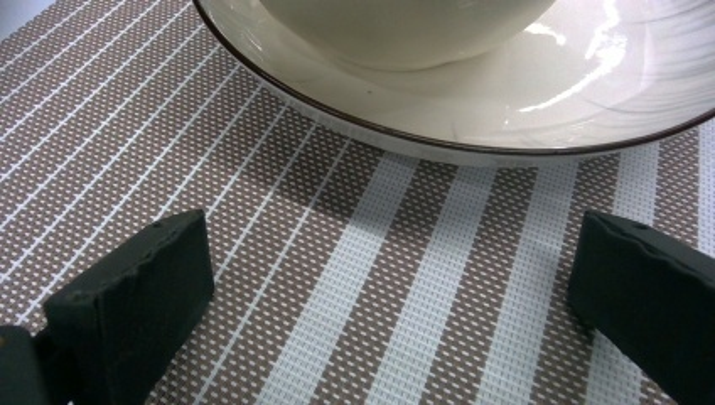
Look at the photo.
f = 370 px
Input: For this image, determine the depth of the dark-rimmed plate seen at (591, 93). A rough figure will do.
Output: Estimated at 0.11 meters.
Input: Please compare the point at (543, 71) and the cream bowl seen at (397, 32) and say which is nearer to the camera.
Output: The closer one is the cream bowl seen at (397, 32).
Input: What depth would a depth sensor at the camera report for the point at (594, 105)? A rough figure will do.
Output: The camera is 0.11 meters from the point at (594, 105).
